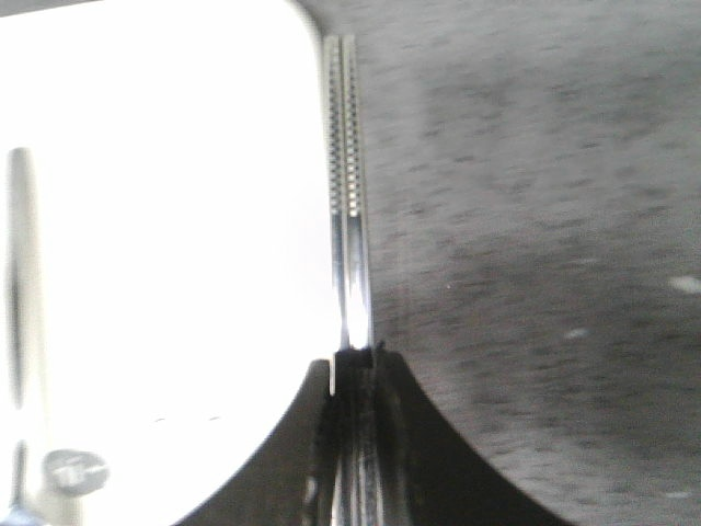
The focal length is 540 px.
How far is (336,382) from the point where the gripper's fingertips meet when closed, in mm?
18

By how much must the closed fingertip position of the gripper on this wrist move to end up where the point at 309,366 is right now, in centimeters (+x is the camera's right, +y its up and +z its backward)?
(-1.6, -0.9, -7.5)

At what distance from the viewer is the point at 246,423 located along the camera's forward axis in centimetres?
19.5

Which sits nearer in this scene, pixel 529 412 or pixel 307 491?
pixel 307 491

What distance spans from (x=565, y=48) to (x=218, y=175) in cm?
13.0

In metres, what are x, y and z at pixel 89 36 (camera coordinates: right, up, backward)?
(-0.102, 0.085, -0.215)

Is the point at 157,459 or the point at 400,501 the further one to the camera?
the point at 157,459

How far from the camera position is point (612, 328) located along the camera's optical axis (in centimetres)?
17.4

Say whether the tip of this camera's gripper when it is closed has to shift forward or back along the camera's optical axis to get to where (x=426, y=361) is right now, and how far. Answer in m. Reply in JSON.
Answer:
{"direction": "forward", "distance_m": 0.069}

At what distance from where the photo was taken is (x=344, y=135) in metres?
0.12

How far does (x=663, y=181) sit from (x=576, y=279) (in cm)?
4.1

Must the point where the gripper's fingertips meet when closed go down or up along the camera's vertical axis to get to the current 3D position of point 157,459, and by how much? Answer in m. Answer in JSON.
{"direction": "down", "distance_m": 0.045}

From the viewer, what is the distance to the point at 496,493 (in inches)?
2.61

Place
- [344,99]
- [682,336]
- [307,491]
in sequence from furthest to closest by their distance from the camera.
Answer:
[682,336] > [344,99] > [307,491]

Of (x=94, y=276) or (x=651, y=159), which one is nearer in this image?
(x=651, y=159)

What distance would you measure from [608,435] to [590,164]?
3.42 inches

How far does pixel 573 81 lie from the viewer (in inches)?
7.14

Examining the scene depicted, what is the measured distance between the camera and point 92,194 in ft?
0.70

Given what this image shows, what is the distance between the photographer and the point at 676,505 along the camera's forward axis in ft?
0.55

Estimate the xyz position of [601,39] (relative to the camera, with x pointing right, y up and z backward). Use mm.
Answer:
(84, 70, -180)

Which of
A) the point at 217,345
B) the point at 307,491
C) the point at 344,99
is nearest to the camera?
the point at 307,491

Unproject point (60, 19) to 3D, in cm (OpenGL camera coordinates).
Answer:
(-11.1, 9.0, -21.2)

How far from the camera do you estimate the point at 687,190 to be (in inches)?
6.79

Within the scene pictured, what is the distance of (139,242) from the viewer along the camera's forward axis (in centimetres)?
20.8

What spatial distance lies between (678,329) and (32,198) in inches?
9.43

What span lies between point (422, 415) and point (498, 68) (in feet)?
0.46

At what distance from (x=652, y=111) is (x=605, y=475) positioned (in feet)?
0.38
